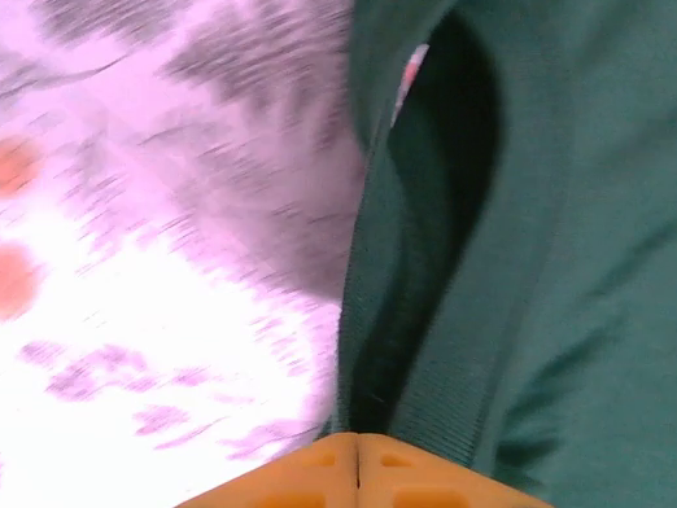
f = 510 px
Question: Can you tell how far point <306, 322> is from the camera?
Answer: 190 millimetres

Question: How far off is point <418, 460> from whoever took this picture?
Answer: 77 millimetres

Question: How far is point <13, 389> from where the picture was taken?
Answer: 171 millimetres

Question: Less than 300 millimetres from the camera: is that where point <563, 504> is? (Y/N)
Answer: Y

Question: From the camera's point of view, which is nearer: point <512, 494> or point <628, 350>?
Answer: point <512, 494>

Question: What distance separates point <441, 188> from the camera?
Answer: 189 millimetres

